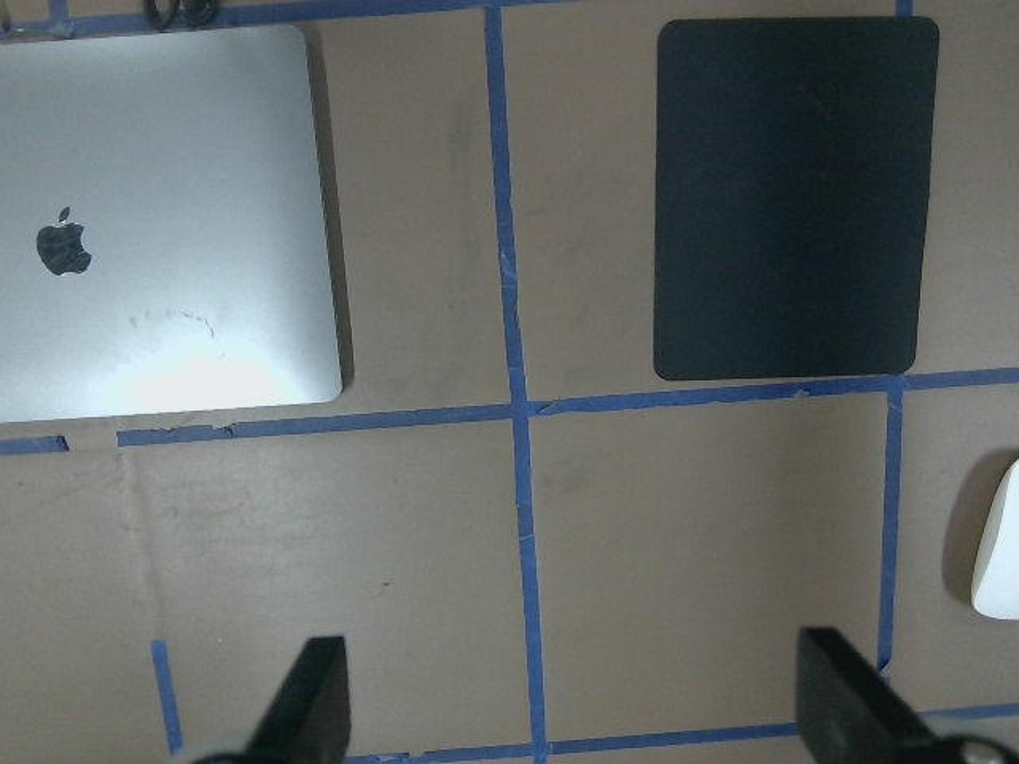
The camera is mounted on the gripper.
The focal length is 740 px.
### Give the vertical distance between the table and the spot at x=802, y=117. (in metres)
0.000

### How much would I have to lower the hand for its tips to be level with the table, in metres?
0.303

